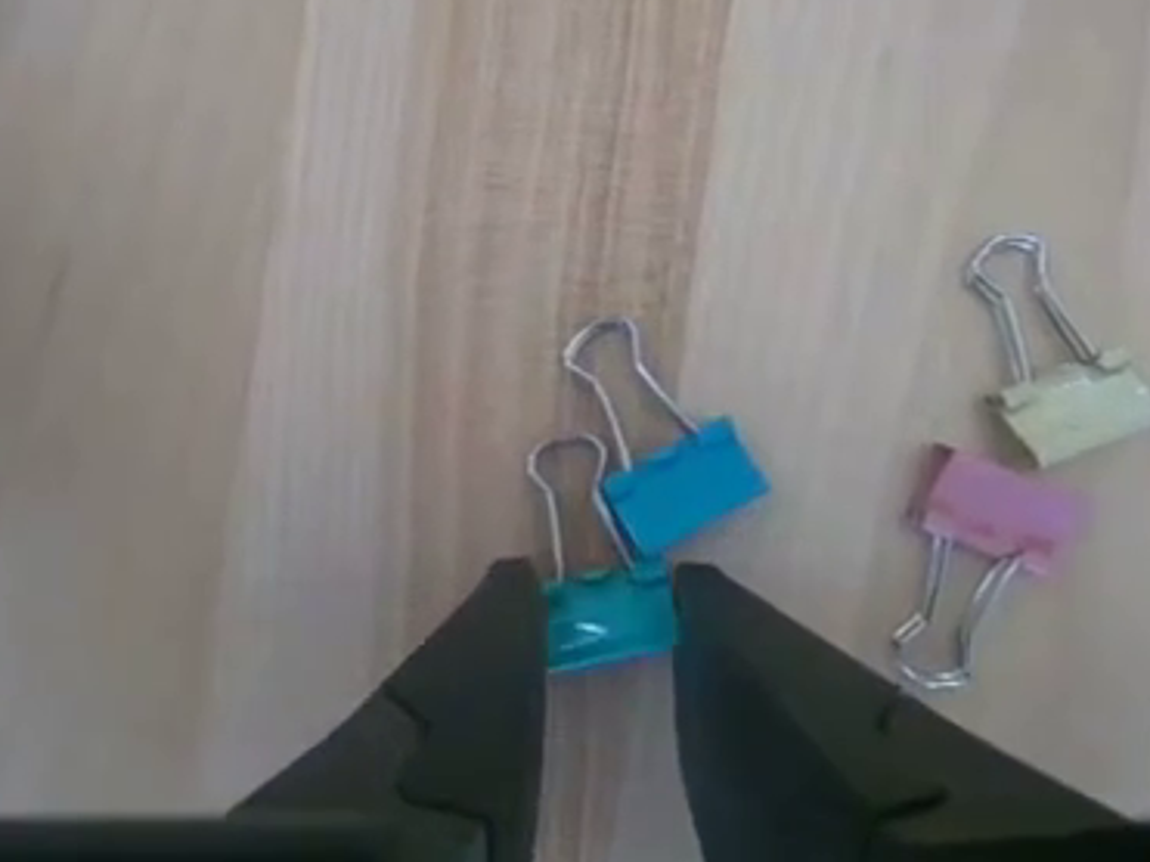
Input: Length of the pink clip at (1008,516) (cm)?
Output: 1.5 cm
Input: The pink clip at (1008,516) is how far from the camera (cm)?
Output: 9.5 cm
